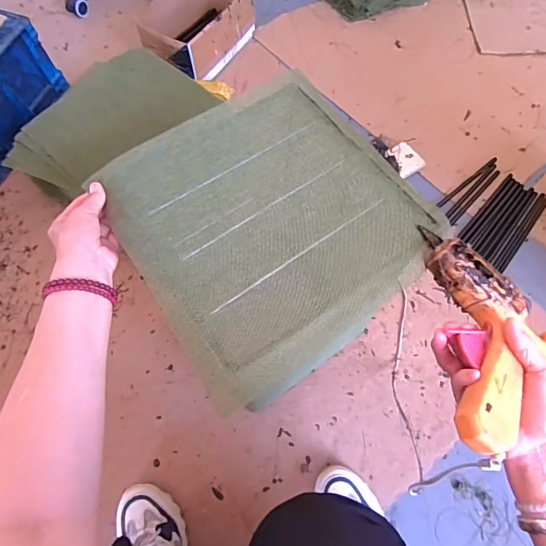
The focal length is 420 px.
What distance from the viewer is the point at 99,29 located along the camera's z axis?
1.216 m

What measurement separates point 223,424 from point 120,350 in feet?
0.812

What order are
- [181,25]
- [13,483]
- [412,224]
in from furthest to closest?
1. [181,25]
2. [412,224]
3. [13,483]

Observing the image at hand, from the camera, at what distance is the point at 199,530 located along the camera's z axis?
719 mm

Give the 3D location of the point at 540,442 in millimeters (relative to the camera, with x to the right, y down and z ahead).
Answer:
(227, 143, 359)

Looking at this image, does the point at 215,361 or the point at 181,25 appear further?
the point at 181,25

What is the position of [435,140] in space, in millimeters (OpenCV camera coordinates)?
(390, -319, 1000)

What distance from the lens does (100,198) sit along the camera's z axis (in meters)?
0.486

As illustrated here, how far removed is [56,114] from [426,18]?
1006mm

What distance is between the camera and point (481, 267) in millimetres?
418

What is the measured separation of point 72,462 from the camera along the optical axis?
320 mm

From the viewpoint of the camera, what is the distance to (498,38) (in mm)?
1116

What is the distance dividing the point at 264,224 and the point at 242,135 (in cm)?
12.6

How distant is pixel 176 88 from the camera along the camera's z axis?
0.872 meters

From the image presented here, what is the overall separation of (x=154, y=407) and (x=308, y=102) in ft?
1.965

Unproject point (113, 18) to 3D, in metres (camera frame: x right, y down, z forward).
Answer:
(-0.466, -0.744, 1.228)

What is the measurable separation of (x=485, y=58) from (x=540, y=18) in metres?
0.221

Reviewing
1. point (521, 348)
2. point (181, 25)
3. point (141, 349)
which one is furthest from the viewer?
point (181, 25)

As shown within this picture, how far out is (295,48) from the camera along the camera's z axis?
3.768 feet

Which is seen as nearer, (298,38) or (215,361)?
(215,361)

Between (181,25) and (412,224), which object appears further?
(181,25)

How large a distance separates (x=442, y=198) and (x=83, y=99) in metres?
0.789

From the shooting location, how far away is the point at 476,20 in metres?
1.149
